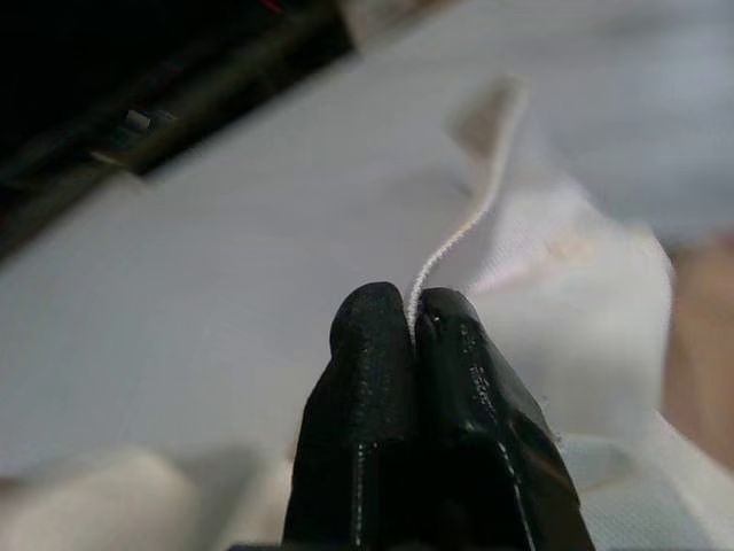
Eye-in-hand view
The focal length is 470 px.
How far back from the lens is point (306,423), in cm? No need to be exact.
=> 6 cm.
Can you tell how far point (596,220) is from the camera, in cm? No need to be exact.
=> 15 cm.
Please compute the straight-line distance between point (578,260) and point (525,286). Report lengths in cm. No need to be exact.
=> 2 cm.
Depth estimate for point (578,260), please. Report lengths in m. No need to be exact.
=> 0.14 m.
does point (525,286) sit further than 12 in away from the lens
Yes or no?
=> No.
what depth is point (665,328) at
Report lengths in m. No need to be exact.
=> 0.12 m.
